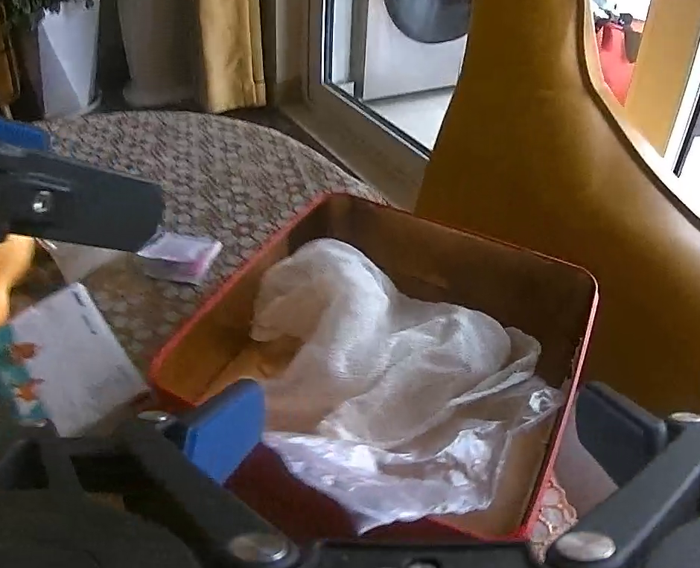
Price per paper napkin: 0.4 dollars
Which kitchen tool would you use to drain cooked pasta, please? A colander
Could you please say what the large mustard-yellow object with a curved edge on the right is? It looks like the back of a chair.
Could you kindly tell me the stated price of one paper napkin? 0.4 dollars
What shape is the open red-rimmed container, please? The container is rectangular.
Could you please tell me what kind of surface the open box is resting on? A table with a patterned cover
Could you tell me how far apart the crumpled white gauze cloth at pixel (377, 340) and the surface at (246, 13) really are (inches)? I get 57.1 in.
